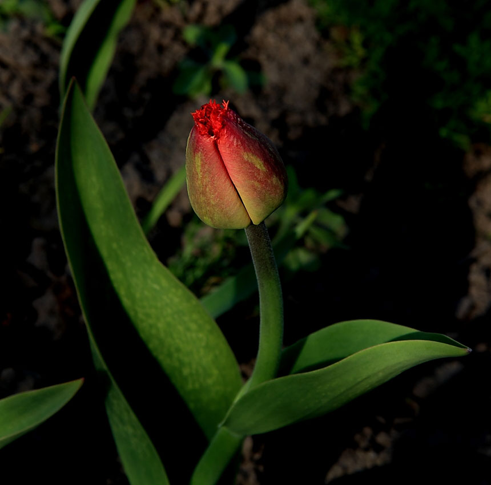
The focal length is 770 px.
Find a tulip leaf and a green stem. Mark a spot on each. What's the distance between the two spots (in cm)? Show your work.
Tulip leaf: pixel (133, 271), depth ≈ 35.7 cm
Green stem: pixel (265, 352), depth ≈ 33.7 cm
Gap across the image ≈ 7.0 cm
Depth gap = 35.7 - 33.7 = 2.0 cm
Distance = sqrt(gap across the image^2 + depth gap^2) = sqrt(7.0^2 + 2.0^2) = 7.3 cm
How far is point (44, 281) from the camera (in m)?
0.493
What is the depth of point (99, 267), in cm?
35.8
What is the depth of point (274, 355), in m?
0.337
